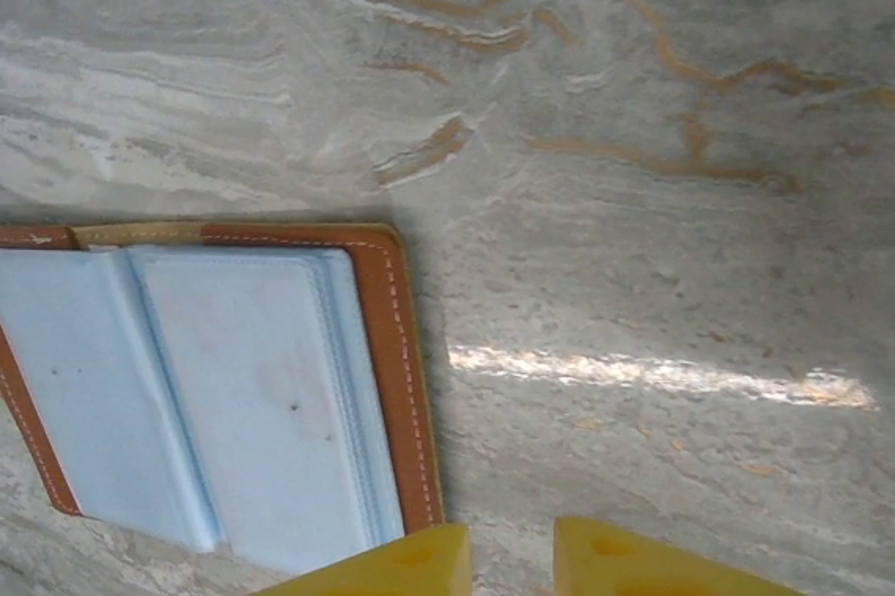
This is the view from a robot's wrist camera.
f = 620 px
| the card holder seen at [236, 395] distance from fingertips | 9.5 centimeters |
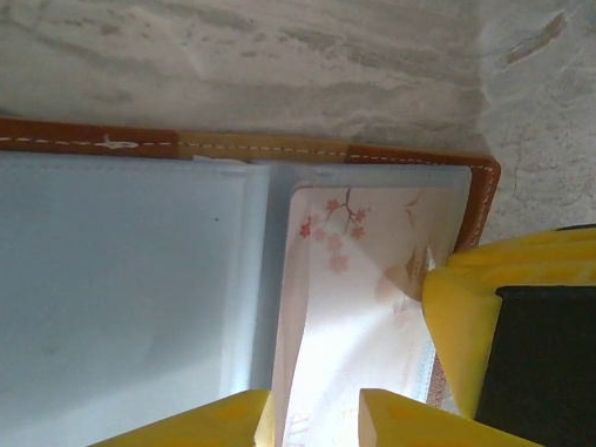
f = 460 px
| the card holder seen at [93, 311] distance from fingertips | 5.2 centimeters |
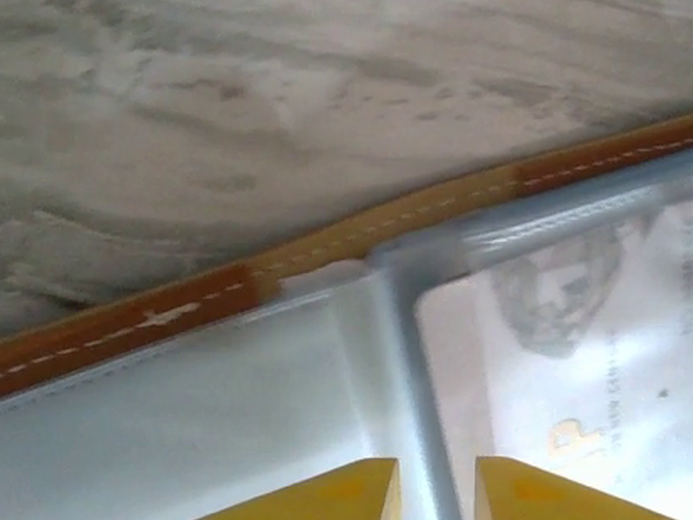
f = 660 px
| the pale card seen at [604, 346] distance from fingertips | 4.2 centimeters |
